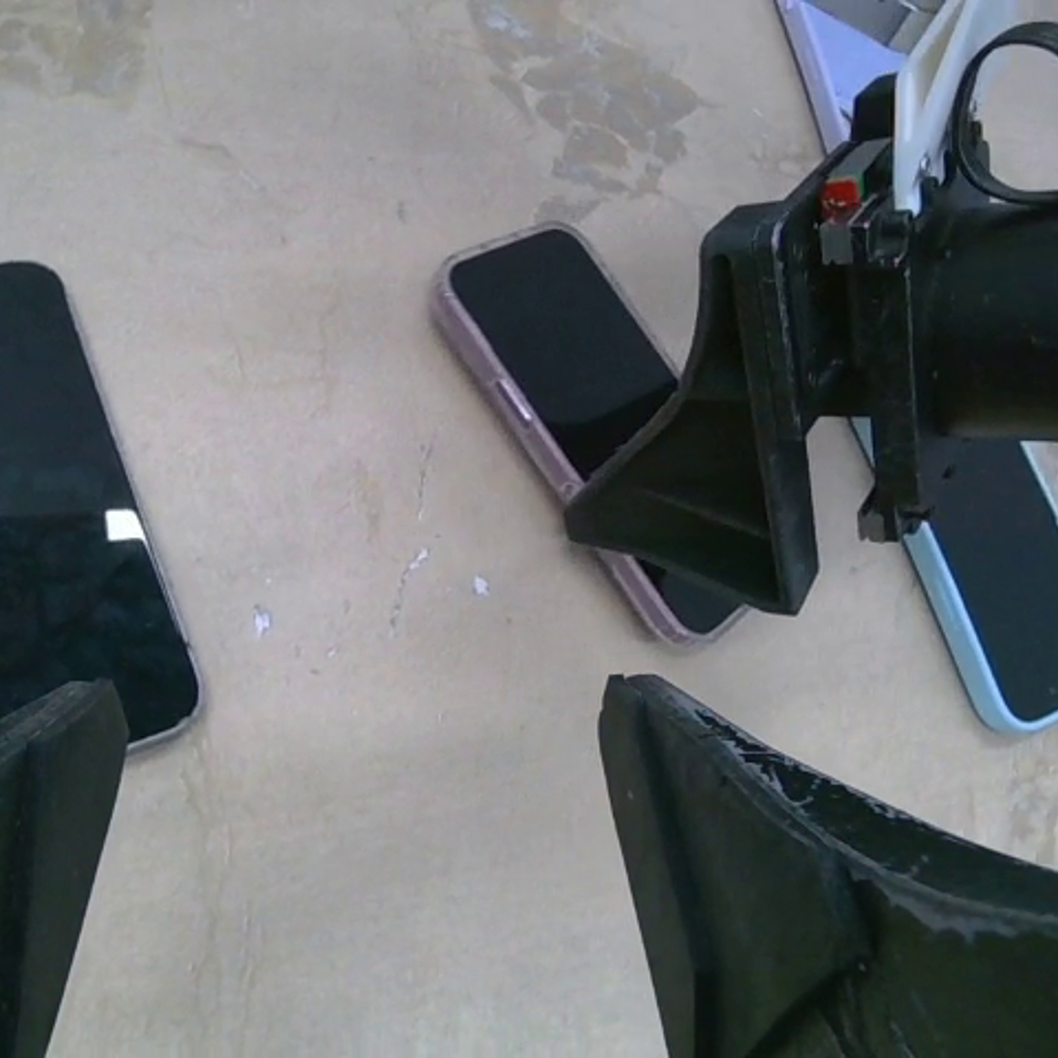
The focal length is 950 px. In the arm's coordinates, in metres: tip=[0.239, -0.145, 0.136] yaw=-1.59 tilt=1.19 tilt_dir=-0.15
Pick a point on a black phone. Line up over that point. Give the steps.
Black phone: at (20, 594)
Going straight down, the gripper lands at: (241, 774)
Offset right in the picture ≈ -0.062 m
Offset up in the picture ≈ 0.044 m
Picture right, in the arm's axes = (cos(yaw), sin(yaw)) = (cos(-1.59), sin(-1.59)) = (-0.019, -1.000)
Picture up, in the arm's axes = (-sin(yaw), cos(yaw)) = (1.000, -0.019)
Move = offset right × picture right + offset up × picture up = -0.062 × (-0.019, -1.000) + 0.044 × (1.000, -0.019) = (0.045, 0.061) m
New position = tip + move = (0.239, -0.145) + (0.045, 0.061) = (0.284, -0.084) m
Length of the move = √(0.045² + 0.061²) = 0.076 m
Lined up to begin with (within 0.02 m)? 0.076 ≥ 0.02, so no
